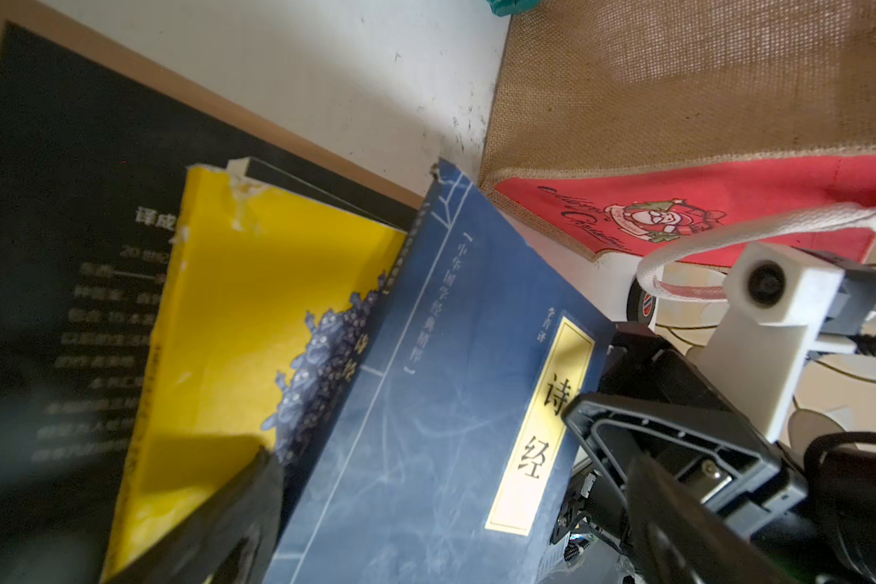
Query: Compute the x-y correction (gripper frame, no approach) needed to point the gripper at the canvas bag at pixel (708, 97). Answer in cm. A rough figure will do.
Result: 16 centimeters right, 8 centimeters up.
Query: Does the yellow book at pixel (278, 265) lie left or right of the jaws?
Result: Left.
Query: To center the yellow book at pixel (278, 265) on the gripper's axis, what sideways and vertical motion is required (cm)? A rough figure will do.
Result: 4 centimeters left, 5 centimeters up.
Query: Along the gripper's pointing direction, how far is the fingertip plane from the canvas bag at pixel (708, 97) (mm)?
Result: About 178 millimeters.
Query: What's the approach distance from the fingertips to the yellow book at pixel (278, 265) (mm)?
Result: About 17 millimeters.
